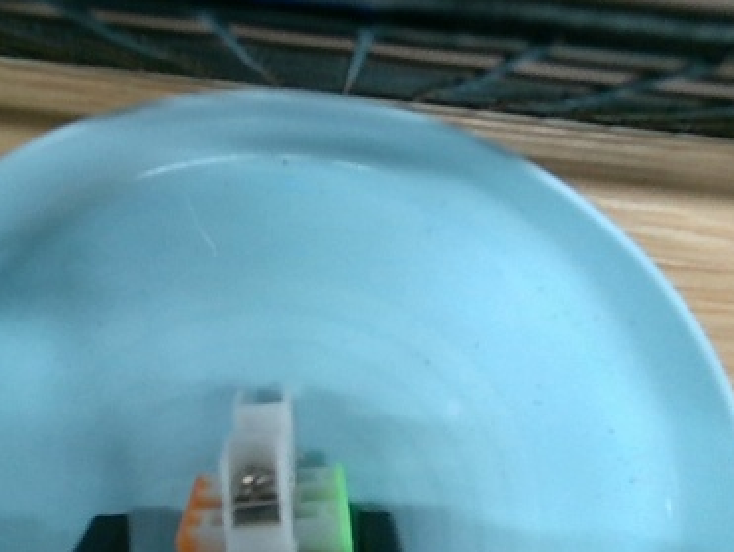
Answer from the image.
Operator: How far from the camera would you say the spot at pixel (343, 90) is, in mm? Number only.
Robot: 139
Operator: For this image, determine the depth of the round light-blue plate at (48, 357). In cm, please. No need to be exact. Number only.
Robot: 15
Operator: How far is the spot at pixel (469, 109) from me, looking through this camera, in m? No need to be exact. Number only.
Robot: 0.15
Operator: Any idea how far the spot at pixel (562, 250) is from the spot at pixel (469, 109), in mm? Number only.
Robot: 33
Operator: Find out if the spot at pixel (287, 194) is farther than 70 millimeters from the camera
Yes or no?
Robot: yes
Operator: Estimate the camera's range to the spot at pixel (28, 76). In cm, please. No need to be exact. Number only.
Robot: 14
